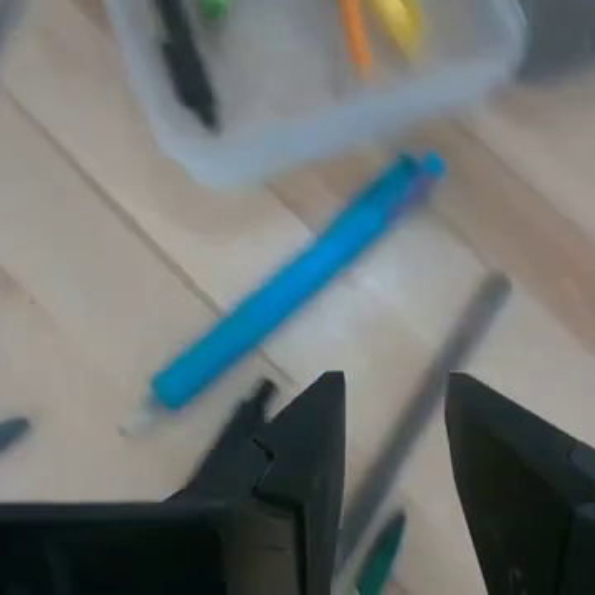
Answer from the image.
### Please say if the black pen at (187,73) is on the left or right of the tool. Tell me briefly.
Looks like left.

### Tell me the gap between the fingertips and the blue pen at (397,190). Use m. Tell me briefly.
0.11m in a straight line.

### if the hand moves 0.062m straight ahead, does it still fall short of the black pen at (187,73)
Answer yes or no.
yes

